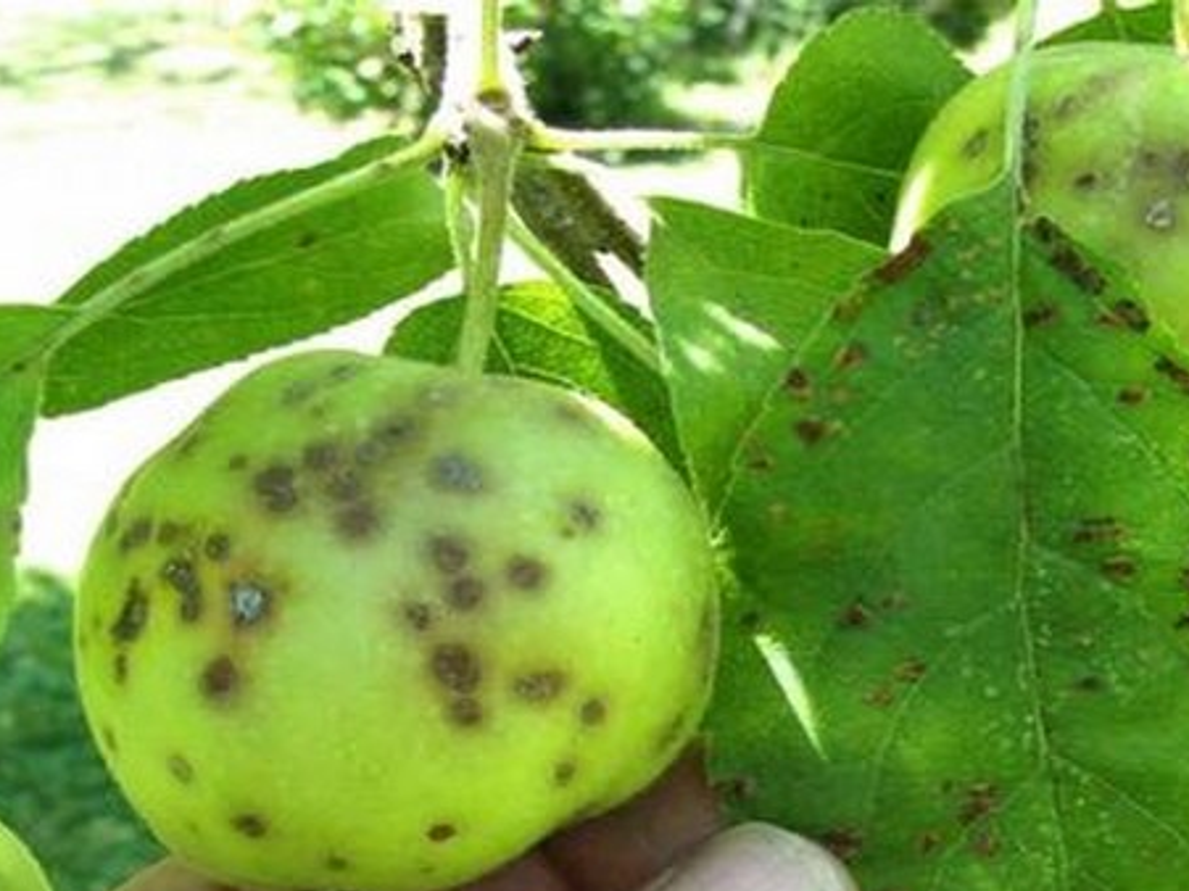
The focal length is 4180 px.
Operator: What's nearer the camera in this picture, the green leaf at (251, 278) or the spotted apple fruit at (394, 623)?
Robot: The spotted apple fruit.
Operator: Any idea how wide the spotted apple fruit at (394, 623) is? (in mm)
Robot: Approximately 47 millimetres.
